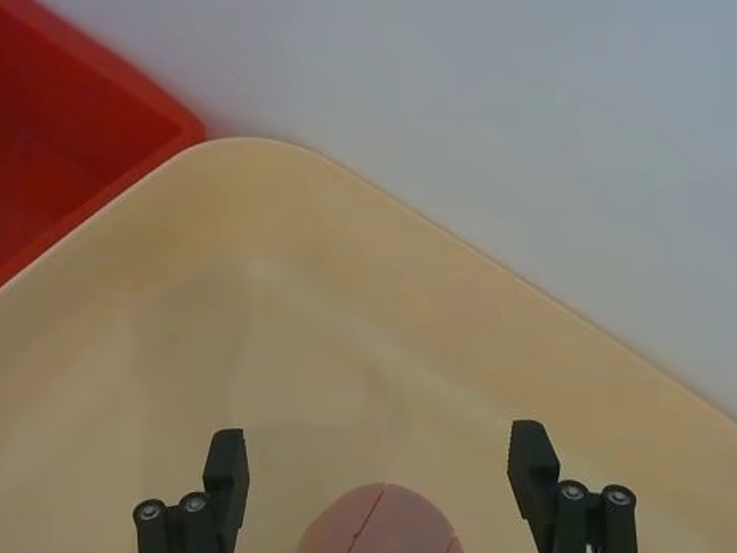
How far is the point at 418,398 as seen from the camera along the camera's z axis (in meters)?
0.296

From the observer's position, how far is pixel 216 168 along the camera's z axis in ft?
0.861

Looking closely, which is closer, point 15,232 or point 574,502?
point 574,502

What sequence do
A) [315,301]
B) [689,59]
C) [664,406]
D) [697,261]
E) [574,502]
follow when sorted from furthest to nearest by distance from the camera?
[315,301] > [664,406] > [697,261] > [689,59] > [574,502]

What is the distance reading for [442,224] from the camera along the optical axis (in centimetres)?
26.6

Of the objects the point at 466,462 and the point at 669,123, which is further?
the point at 466,462

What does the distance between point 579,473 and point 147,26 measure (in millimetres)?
281

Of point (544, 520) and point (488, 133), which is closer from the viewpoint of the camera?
point (544, 520)

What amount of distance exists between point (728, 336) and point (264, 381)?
18.6cm

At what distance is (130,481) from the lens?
0.236 meters

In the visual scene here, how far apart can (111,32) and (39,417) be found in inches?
6.80

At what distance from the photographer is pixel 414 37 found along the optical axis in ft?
0.738

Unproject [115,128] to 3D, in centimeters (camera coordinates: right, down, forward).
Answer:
(-11.5, -6.7, 28.5)

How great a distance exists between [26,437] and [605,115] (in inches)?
9.25

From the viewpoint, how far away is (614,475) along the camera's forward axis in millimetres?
288

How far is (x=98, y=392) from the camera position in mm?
247

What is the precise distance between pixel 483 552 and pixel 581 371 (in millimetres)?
89

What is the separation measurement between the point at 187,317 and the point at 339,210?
0.270 feet

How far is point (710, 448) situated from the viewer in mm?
262

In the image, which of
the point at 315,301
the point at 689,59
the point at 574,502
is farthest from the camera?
the point at 315,301

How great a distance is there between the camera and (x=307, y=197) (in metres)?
0.276

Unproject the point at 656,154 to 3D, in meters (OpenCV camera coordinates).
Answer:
(0.094, -0.040, 0.208)

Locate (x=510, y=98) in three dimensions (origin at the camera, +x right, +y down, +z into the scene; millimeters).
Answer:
(49, -61, 221)
